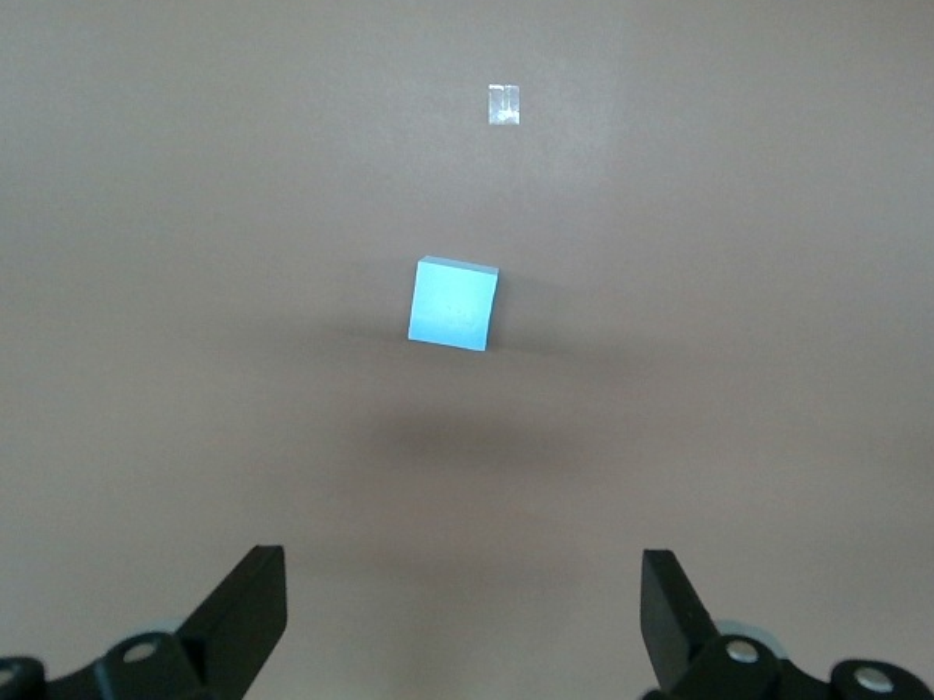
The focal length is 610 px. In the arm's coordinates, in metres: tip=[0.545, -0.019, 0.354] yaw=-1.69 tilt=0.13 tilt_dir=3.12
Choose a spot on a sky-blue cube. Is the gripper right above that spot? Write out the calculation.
Sky-blue cube: at (454, 303)
Where the gripper would land: (484, 328)
Offset right in the image ≈ -0.021 m
Offset up in the image ≈ 0.020 m
Image right, in the arm's axes = (cos(yaw), sin(yaw)) = (cos(-1.69), sin(-1.69)) = (-0.119, -0.993)
Image up, in the arm's axes = (-sin(yaw), cos(yaw)) = (0.993, -0.119)
Move = offset right × image right + offset up × image up = -0.021 × (-0.119, -0.993) + 0.020 × (0.993, -0.119) = (0.022, 0.018) m
Target = tip + move = (0.545, -0.019) + (0.022, 0.018) = (0.567, -0.001) m
Distance to move = √(0.022² + 0.018²) = 0.028 m
Lined up (within 0.02 m)? 0.028 ≥ 0.02, so no
